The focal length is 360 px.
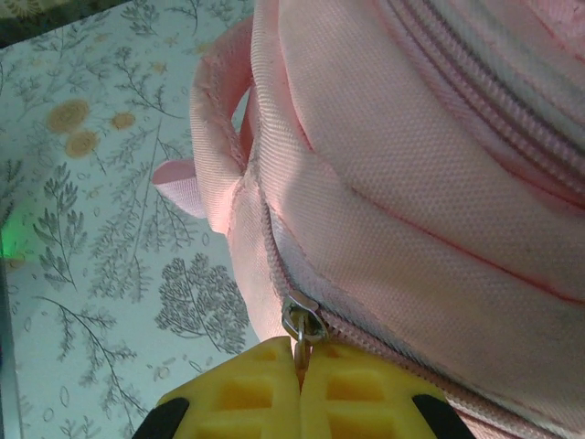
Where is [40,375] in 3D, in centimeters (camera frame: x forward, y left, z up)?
(21.0, 15.1, -9.3)

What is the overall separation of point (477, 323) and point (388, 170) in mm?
38

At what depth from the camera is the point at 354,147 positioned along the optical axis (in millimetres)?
81

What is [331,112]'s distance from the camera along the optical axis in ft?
0.277

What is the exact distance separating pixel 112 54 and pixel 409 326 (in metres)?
0.389

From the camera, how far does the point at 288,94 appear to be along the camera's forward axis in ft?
0.305

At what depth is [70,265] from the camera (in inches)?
9.57

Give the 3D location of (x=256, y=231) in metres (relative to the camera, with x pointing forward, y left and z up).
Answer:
(0.107, 0.012, -0.004)

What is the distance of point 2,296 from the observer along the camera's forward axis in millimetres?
237

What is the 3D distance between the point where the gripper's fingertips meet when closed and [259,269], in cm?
2.8

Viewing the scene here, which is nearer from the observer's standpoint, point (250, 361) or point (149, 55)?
point (250, 361)

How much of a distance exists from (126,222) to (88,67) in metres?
0.194

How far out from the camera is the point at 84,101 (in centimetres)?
32.1

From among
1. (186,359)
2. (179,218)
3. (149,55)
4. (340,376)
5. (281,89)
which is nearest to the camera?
(340,376)

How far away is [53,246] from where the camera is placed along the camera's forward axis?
25.2 cm

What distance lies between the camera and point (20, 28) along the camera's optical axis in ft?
1.399

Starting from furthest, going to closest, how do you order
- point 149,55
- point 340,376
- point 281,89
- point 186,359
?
point 149,55 → point 186,359 → point 281,89 → point 340,376

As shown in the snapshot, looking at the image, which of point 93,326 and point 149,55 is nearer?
point 93,326

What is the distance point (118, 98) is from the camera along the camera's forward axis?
0.319 m

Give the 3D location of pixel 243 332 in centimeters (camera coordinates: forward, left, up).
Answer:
(21.1, 3.0, -6.7)

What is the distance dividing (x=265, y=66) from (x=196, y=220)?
16.9cm

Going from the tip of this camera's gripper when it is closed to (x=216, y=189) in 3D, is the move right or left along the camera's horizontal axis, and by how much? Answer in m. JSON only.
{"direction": "left", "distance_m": 0.030}

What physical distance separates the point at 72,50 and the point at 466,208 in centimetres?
42.3

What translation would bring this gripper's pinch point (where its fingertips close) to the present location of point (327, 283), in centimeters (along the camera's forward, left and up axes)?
(-0.8, -0.7, 2.0)

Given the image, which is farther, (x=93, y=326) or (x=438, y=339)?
(x=93, y=326)

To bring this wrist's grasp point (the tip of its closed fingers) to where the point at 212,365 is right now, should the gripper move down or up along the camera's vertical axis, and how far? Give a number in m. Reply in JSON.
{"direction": "down", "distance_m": 0.048}

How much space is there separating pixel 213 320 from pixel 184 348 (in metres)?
0.023
